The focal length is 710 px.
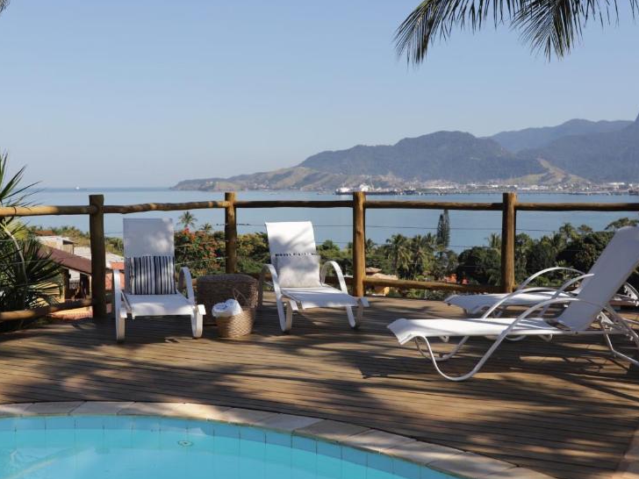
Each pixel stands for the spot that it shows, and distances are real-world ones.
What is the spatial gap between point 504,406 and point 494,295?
1887mm

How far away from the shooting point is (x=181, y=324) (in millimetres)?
6445

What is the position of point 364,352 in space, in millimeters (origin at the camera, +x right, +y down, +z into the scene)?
(334, 827, 5229)

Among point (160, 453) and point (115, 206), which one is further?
point (115, 206)

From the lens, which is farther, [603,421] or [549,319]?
[549,319]

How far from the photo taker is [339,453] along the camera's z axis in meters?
3.35

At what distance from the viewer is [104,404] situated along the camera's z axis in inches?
158

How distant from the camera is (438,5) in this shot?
844 cm

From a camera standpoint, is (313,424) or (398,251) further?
(398,251)

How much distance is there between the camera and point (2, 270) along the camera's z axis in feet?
20.4

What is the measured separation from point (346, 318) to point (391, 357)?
1.55 meters

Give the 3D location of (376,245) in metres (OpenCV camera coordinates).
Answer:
(4.25, 0.42, 53.03)

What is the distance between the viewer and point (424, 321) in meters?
4.64

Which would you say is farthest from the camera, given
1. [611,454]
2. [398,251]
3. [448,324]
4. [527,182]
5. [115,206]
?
[527,182]

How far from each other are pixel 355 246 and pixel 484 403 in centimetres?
360

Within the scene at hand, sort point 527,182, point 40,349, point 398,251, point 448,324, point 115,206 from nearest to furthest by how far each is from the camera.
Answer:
point 448,324
point 40,349
point 115,206
point 398,251
point 527,182

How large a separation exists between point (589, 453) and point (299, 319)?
11.7 feet

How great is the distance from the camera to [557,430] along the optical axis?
3.49 metres

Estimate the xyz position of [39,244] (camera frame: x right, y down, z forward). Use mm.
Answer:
(-2531, 41, 6528)

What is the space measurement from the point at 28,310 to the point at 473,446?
4120 mm

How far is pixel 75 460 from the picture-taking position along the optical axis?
3.68 metres

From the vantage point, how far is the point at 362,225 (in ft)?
24.3

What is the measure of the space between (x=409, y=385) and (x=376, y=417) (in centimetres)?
63
